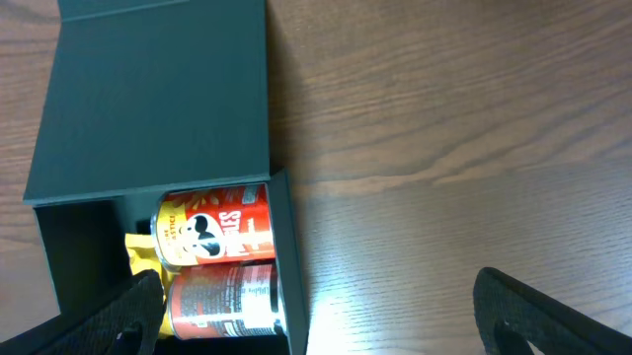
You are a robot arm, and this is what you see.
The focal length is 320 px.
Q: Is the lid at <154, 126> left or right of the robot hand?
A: left
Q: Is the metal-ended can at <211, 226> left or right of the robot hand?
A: left
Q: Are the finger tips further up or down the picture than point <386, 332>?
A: up
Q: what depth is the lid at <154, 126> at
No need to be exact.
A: about 26 cm
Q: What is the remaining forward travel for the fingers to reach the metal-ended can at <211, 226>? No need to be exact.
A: about 14 cm
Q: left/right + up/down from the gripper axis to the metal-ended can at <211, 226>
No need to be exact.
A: 8 cm left and 7 cm down
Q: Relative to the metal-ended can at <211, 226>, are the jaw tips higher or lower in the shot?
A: lower
